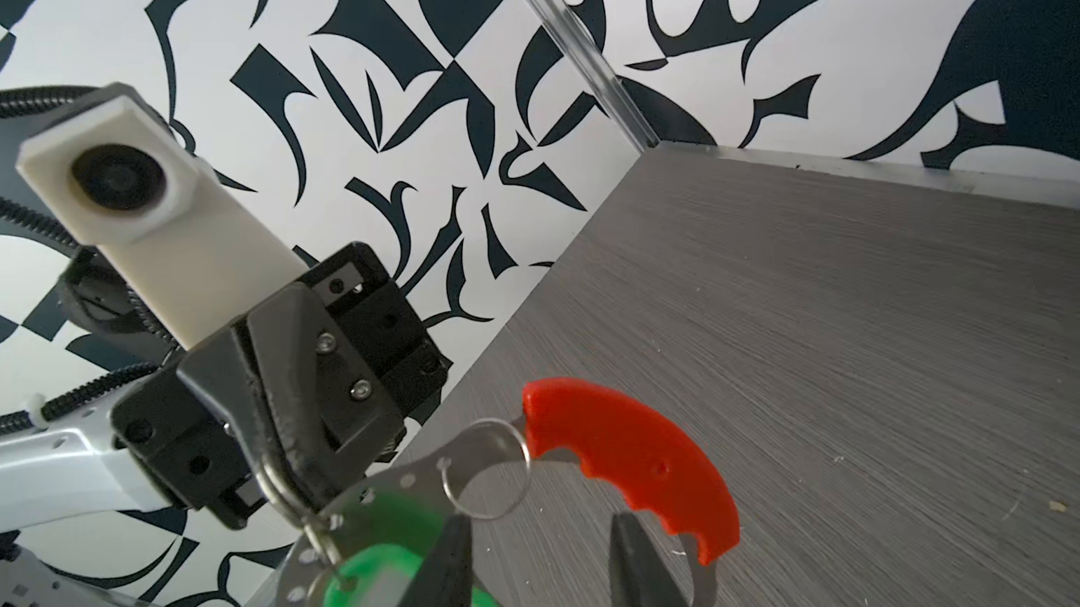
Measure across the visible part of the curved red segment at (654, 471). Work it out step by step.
Physical size: about 6.4 cm
Endpoints: (523, 388), (739, 526)
Apparent size = sqrt((739 - 523)^2 + (526 - 388)^2) = 256 px
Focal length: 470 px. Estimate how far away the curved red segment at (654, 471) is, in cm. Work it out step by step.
Depth = focal length * physical size / apparent size = 470 * 6.4 / 256 = 11.8 cm
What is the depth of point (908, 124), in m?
0.40
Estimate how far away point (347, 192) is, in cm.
64.2
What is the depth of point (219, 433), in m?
0.17
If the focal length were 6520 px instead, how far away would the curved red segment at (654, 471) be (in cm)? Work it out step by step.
Depth = focal length * physical size / apparent size = 6520 * 6.4 / 256 = 163.0 cm
